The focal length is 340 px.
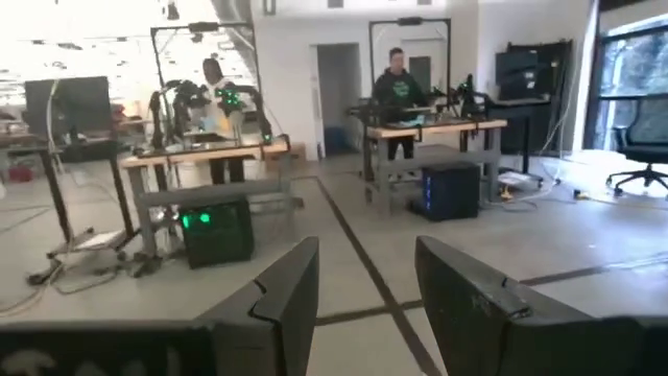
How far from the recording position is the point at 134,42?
376.9 cm

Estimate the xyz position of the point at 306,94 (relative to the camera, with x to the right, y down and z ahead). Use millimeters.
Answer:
(-522, -1720, 6139)

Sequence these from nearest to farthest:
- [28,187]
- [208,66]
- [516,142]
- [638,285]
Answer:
[638,285], [208,66], [516,142], [28,187]

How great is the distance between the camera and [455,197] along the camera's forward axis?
3.02 m

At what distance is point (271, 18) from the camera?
228.11 inches

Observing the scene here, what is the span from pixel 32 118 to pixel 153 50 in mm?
1119

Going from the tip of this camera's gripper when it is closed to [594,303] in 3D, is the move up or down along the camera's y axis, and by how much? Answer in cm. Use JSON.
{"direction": "down", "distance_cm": 59.9}

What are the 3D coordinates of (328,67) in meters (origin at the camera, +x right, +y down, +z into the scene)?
(-0.125, -2.218, 6.147)

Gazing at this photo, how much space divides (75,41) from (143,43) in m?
0.69

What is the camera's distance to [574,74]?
4.75 m

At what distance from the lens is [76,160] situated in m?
2.54

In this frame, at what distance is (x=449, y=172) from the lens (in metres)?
2.95

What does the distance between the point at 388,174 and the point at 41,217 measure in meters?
4.09

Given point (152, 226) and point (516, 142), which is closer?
point (152, 226)

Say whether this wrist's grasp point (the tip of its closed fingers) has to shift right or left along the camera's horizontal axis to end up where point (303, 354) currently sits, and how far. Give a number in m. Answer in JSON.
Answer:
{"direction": "left", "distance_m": 0.019}

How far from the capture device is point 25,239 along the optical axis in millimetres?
3297

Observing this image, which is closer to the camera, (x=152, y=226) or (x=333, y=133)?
(x=152, y=226)

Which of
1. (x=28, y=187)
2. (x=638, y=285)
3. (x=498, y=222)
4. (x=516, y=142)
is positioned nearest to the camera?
(x=638, y=285)

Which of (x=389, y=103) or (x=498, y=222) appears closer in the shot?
(x=498, y=222)

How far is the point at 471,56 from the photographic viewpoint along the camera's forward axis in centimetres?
455.6

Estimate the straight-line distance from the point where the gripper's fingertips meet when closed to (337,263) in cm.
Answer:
242.3

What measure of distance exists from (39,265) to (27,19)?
2.71 metres

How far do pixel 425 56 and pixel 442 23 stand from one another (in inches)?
15.71

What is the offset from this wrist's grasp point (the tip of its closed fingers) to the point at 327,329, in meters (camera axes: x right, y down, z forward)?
(-0.052, 0.716, 1.665)

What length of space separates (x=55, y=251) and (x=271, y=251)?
5.905 feet

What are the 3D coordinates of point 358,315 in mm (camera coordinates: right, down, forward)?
(129, 696, 1862)

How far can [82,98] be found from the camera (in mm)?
2555
